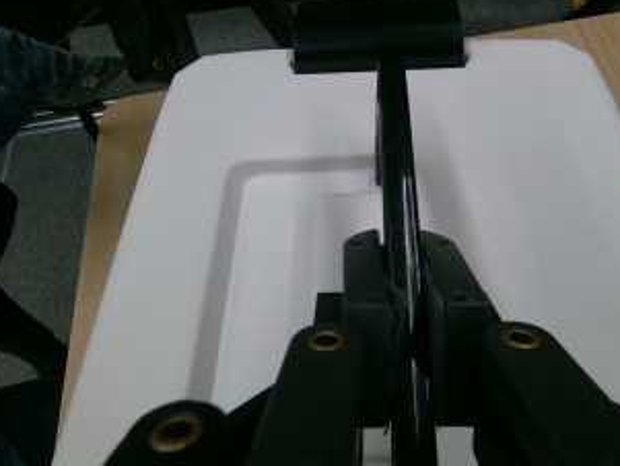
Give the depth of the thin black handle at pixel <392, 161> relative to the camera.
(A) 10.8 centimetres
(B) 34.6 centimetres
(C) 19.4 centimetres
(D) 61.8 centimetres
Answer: (A) 10.8 centimetres
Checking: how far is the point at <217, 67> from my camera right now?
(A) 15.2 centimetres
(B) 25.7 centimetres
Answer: (B) 25.7 centimetres
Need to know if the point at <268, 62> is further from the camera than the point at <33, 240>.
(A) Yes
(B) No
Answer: (B) No
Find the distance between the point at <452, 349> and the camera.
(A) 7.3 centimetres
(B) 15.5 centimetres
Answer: (A) 7.3 centimetres
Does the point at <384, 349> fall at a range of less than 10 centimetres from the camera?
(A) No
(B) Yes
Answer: (B) Yes
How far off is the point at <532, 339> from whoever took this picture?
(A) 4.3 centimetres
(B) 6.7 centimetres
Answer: (B) 6.7 centimetres
